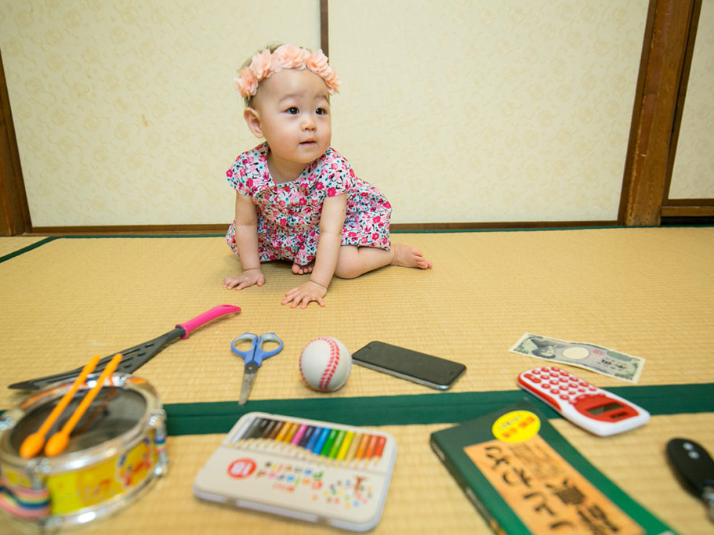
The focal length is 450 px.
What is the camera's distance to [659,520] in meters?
0.45

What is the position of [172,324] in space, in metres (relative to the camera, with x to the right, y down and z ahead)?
(-0.38, 0.12, 0.94)

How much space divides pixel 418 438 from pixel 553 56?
1702 millimetres

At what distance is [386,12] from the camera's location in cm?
163

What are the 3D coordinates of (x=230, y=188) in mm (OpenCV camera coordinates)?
(-505, -315, 1793)

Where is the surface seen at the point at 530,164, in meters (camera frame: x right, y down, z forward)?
(0.72, -0.42, 1.87)

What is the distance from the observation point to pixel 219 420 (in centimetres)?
62

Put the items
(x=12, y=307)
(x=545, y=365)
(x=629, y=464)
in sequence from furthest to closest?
(x=12, y=307) → (x=545, y=365) → (x=629, y=464)

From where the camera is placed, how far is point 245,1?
5.25ft

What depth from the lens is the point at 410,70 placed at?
1.71 meters

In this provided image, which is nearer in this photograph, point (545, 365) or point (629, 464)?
point (629, 464)

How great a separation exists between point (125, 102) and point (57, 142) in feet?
1.01

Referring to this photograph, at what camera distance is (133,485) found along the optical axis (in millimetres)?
489

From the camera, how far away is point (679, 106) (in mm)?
1806

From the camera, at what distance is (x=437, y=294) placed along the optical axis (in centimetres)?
110

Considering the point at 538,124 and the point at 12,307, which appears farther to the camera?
the point at 538,124

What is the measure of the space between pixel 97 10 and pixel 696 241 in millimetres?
2251

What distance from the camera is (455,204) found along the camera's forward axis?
6.18 ft

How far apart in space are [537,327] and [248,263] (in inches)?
28.5

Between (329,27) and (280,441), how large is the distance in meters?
1.53

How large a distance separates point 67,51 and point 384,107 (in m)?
1.17

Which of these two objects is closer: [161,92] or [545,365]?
[545,365]

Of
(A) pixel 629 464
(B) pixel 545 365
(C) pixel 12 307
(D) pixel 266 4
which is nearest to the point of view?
(A) pixel 629 464
